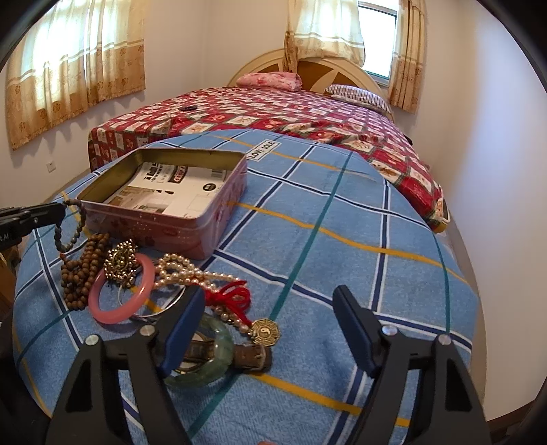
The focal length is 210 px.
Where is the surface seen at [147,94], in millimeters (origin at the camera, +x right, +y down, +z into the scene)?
(-1301, -1506, 1634)

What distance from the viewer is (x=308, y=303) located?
0.519 ft

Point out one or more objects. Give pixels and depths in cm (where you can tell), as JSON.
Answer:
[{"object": "wooden bead strand", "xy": [82, 274]}, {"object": "blue checked cloth", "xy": [342, 240], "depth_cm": 21.2}, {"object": "brown-strapped watch", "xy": [250, 356], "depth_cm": 11.6}, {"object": "bracelet", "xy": [65, 233]}, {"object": "green jade bangle", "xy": [212, 342]}, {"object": "brass pendant", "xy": [265, 332], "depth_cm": 14.1}]

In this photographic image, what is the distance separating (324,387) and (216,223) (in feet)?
0.535

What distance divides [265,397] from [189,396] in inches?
1.90

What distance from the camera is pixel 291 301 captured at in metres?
0.160

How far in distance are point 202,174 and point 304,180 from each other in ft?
0.497

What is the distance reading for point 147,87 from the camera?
1.574 metres

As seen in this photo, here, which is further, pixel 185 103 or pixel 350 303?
pixel 185 103

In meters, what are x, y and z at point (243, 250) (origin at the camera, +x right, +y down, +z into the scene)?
(-0.022, 0.016, 0.200)

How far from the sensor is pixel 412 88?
1302 mm

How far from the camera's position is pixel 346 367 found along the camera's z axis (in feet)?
0.376

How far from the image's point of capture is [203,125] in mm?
546

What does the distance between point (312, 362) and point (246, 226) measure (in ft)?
0.495

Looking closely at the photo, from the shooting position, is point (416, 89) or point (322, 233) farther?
point (416, 89)

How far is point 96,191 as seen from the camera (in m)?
0.218

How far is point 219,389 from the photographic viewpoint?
0.104 m
